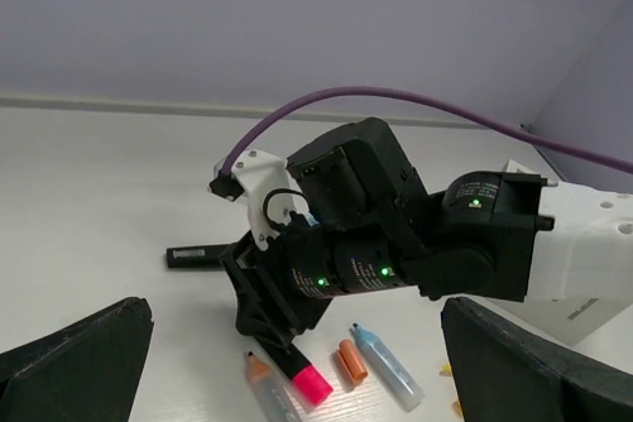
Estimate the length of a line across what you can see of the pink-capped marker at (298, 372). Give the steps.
True span ≈ 6.6 cm
Edge pixels: (275, 346), (323, 400)
Span in the image = √((323 - 275)² + (400 - 346)²) = 72 px
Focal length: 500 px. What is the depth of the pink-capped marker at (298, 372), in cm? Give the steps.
Depth = focal length · true span / span in the image = 500 · 6.6 / 72 = 45.8 cm
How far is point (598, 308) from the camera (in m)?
0.561
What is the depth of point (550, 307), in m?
0.584
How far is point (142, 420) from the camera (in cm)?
40.2
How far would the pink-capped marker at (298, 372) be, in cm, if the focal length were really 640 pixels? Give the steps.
Depth = focal length · true span / span in the image = 640 · 6.6 / 72 = 58.7 cm
